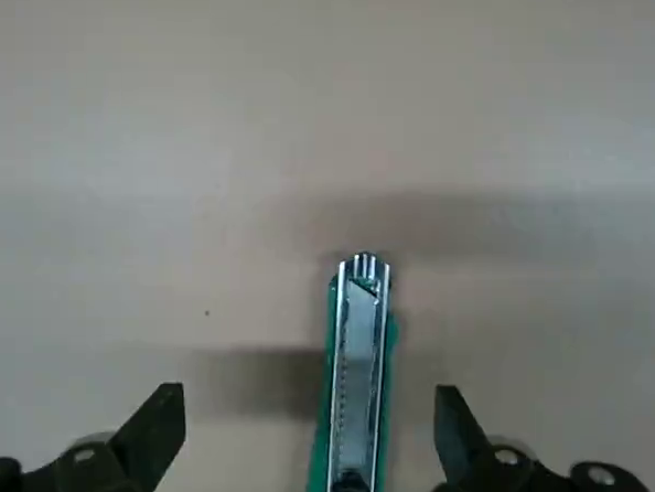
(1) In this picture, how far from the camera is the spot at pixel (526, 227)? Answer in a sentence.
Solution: Its depth is about 18.9 cm.
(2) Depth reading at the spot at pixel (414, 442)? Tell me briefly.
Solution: Approximately 19.7 cm.
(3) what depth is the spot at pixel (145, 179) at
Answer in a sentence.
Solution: I'd say 19.3 cm.
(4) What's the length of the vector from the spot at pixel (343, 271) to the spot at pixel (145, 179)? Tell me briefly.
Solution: roughly 9.9 cm
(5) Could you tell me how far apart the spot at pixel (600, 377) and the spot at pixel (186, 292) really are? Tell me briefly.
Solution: Just about 19.4 cm.
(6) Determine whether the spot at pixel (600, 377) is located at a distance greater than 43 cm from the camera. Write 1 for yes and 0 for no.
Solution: 0
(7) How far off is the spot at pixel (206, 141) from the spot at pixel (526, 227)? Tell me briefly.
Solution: Best guess: 14.7 cm.
